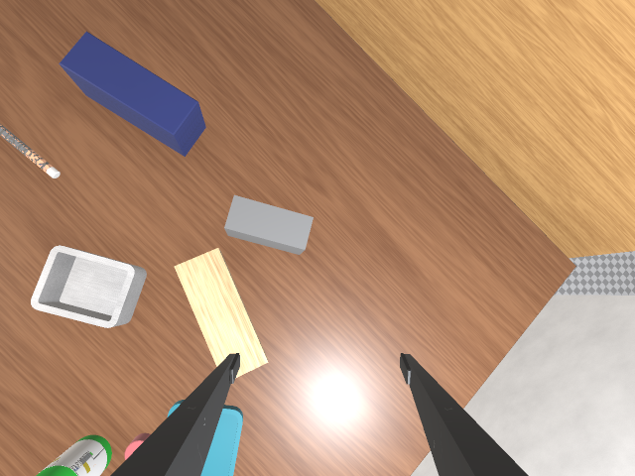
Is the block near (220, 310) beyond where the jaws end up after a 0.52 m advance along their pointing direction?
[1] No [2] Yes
[1]

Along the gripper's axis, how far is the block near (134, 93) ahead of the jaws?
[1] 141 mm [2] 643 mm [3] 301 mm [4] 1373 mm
[3]

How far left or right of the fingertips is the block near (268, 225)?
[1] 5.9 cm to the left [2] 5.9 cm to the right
[1]

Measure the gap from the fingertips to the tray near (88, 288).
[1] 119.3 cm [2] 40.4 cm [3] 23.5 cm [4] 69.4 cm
[2]

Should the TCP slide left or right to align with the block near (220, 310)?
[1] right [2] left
[2]

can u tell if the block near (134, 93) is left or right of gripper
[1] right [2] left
[2]

